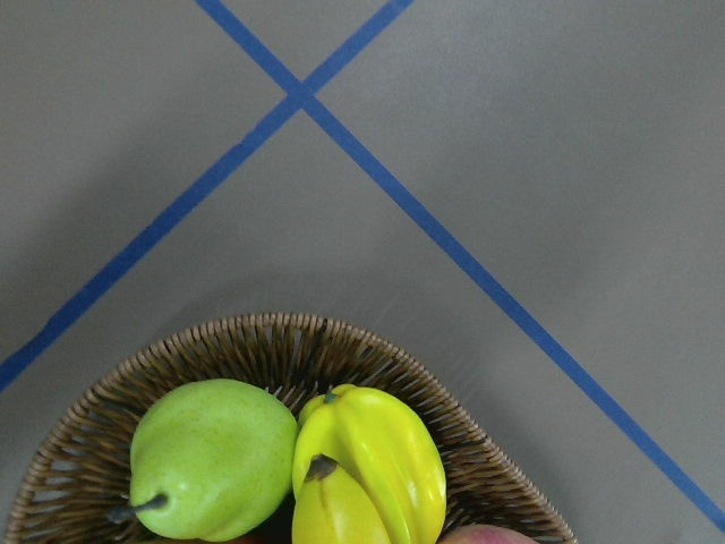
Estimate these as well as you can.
range to the spot at 443,495: 25.7 cm
the spot at 284,418 vs the spot at 175,329 nearer: the spot at 284,418
the spot at 506,432/the spot at 116,400 farther from lens: the spot at 506,432
the spot at 114,388 distance from lens: 24.1 cm
